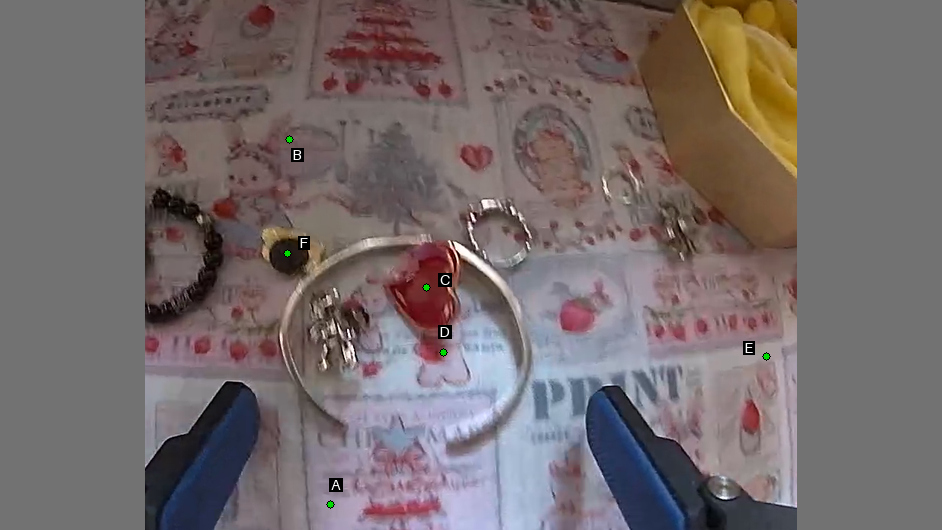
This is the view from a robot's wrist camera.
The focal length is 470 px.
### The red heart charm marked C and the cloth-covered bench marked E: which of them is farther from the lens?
The cloth-covered bench

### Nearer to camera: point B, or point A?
Point A

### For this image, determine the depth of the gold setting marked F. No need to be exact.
127 millimetres

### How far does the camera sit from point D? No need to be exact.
130 millimetres

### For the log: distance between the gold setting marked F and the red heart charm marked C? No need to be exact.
42 millimetres

